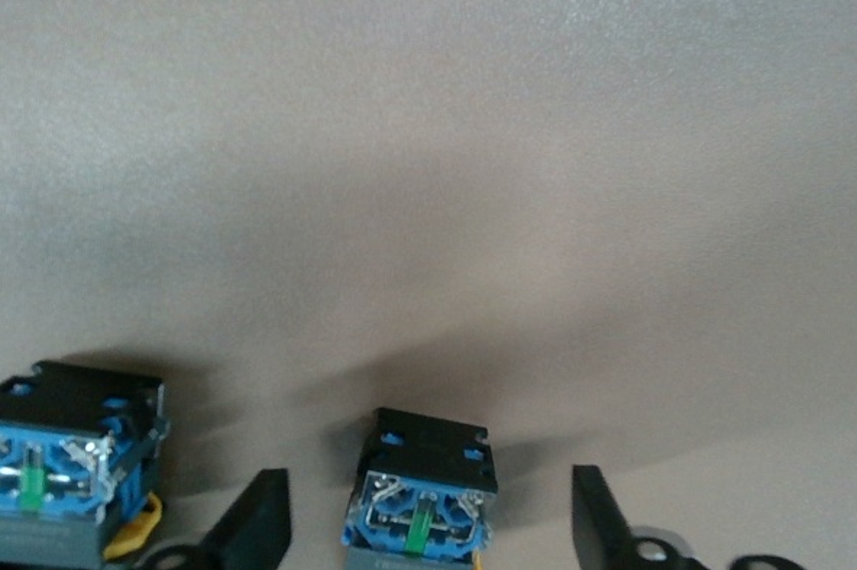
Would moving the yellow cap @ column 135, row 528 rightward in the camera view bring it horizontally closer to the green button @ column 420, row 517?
yes
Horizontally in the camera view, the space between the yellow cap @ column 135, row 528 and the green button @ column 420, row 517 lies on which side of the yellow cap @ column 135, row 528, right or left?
right
